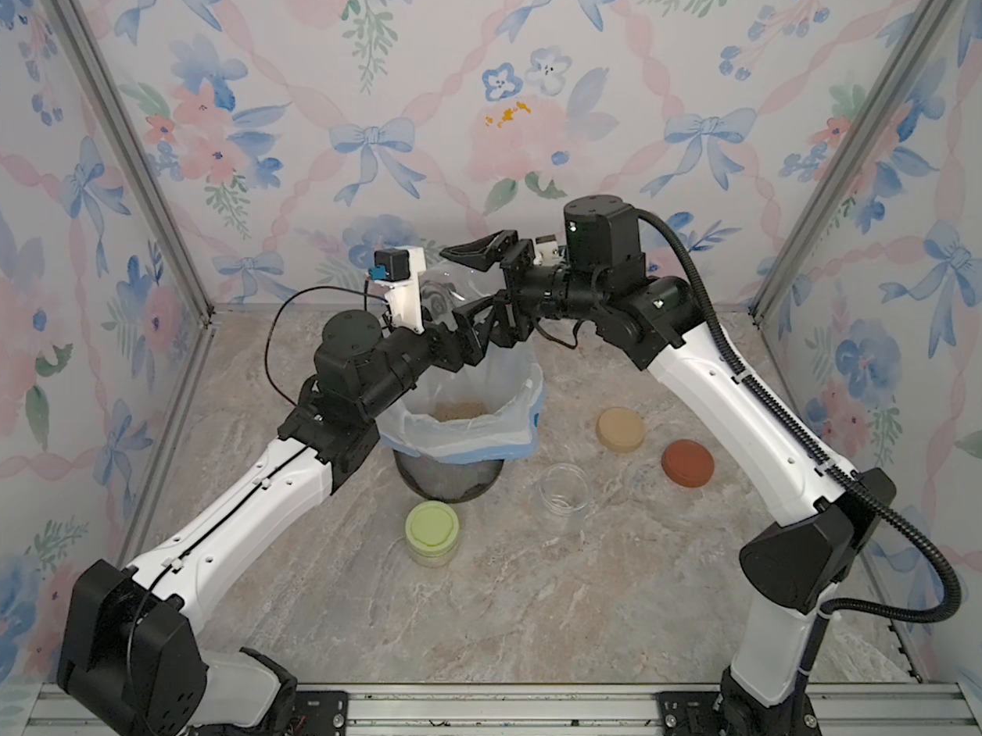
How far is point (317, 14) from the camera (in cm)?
83.2
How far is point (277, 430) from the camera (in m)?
0.567
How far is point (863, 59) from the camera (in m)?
0.876
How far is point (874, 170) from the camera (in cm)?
94.3
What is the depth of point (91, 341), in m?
0.884
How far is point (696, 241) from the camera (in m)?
1.145
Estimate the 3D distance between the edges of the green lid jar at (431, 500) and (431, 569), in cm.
10.1
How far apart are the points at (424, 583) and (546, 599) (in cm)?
18.1
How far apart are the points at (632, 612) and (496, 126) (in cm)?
78.9
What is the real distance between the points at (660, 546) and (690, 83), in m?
0.727
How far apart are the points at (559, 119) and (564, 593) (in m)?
0.747
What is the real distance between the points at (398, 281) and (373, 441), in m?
0.169
